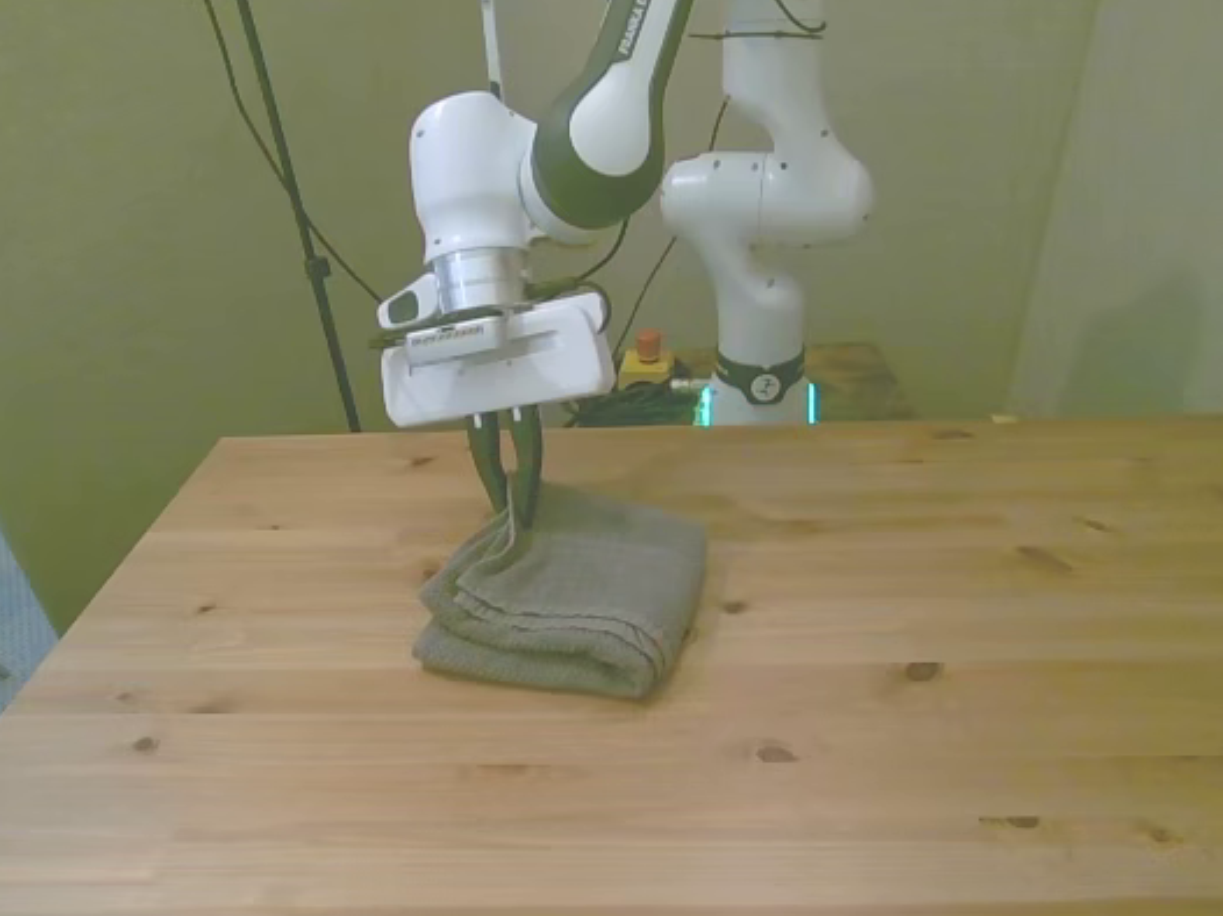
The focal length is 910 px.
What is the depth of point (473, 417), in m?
0.766
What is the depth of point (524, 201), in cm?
74.4
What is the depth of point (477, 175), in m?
0.716
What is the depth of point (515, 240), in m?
0.737
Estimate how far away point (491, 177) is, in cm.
72.1
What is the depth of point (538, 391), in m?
0.738
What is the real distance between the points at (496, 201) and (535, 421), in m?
0.178
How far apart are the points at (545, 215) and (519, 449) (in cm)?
18.9
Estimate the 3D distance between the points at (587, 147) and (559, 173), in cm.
2.7
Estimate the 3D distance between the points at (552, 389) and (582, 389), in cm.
2.6
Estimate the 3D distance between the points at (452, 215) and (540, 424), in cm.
18.0
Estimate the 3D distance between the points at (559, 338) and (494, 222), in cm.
10.5
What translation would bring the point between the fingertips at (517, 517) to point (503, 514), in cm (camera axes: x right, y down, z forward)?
-1.2, -0.2, 0.3
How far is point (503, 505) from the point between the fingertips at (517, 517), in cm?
1.7
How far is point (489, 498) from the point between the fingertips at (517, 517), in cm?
2.8
